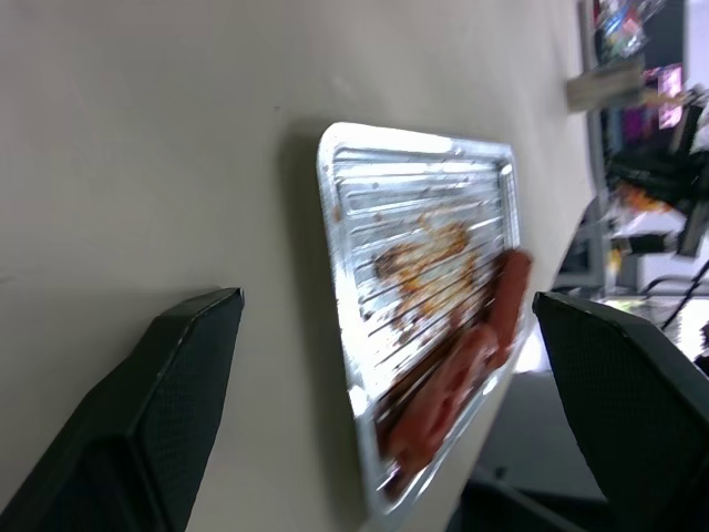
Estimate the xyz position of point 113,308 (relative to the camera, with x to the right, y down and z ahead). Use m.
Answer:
(-0.047, 0.008, 0.085)

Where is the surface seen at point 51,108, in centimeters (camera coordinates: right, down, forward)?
(-5.3, -2.8, 7.6)

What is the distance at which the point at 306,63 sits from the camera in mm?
128

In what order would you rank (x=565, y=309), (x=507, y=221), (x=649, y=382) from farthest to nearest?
1. (x=507, y=221)
2. (x=565, y=309)
3. (x=649, y=382)

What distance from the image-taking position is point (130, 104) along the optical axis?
0.283 feet

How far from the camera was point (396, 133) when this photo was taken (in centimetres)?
16.3

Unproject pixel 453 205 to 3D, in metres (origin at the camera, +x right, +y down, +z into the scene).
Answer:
(0.050, -0.030, 0.214)

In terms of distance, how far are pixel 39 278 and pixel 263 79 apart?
0.236ft

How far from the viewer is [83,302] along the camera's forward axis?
80 millimetres

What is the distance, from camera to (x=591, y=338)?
7.7 cm

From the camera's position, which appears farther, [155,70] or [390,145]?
[390,145]

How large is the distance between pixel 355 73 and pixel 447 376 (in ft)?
0.398

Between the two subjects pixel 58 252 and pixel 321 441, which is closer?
pixel 58 252

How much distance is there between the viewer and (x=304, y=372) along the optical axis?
12.2 cm

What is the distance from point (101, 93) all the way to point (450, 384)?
0.497 feet

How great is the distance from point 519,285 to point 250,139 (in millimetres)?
196

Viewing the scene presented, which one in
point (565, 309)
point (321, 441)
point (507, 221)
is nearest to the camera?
point (565, 309)

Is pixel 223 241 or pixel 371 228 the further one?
pixel 371 228

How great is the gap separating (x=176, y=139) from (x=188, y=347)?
0.161 feet

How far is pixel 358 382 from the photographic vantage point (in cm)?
14.0

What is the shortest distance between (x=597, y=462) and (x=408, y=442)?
86 millimetres

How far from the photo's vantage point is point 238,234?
0.107 metres

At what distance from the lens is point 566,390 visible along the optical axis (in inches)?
3.30
